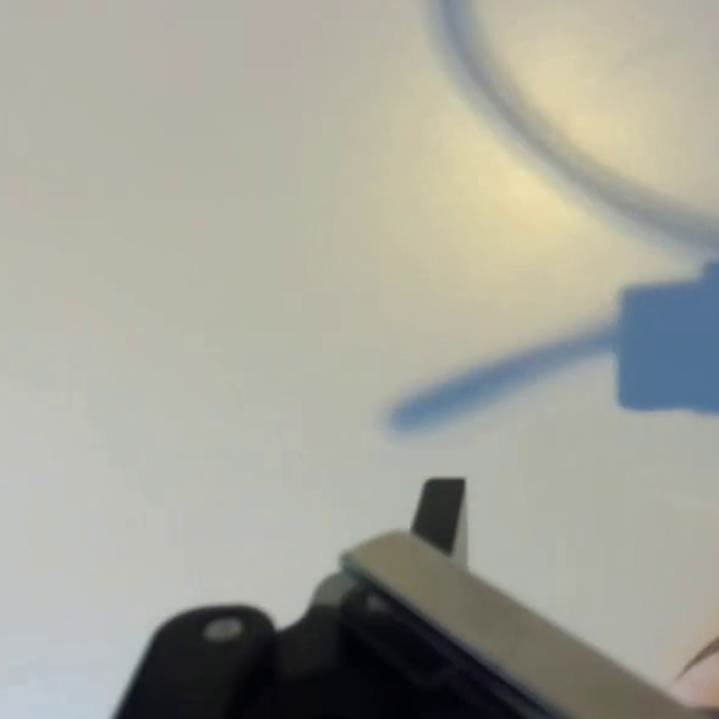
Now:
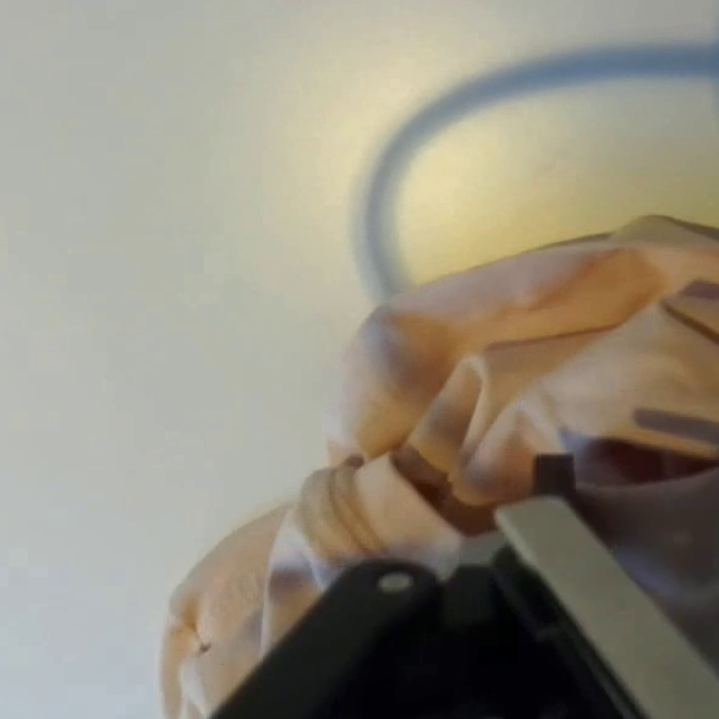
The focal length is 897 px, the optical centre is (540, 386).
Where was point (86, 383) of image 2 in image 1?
hidden
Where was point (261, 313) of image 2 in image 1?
[592, 629]
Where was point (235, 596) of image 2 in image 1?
out of view
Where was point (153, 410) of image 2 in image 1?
hidden
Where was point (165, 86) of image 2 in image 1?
[513, 452]
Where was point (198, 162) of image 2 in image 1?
[540, 511]
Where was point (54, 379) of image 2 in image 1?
hidden
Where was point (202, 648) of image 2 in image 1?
out of view
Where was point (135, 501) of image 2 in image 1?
out of view
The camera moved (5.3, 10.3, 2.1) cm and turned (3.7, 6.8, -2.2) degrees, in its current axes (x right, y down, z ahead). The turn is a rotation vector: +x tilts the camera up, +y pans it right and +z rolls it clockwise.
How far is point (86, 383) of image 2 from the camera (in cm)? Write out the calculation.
Match in image 1: hidden, so can't triangulate
Depth by eye ~ 24.0 cm
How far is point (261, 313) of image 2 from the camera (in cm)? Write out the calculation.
Match in image 1: (592, 629)
Lens distortion: small
Without the rotation = (592, 629) rotated by (-3.7, -6.8, 2.2) degrees = (475, 692)
Disparity in y = 692 - 313 = 379 px
Pixels from centre = 692 - 386 = 306 px
Depth = (focal length * move down - pixels from centre * move ahead) / disparity = (897 * 10.3 - 306 * 2.1) / 379 = (9239.1 - 642.6) / 379 = 8596.5 / 379 = 22.7 cm
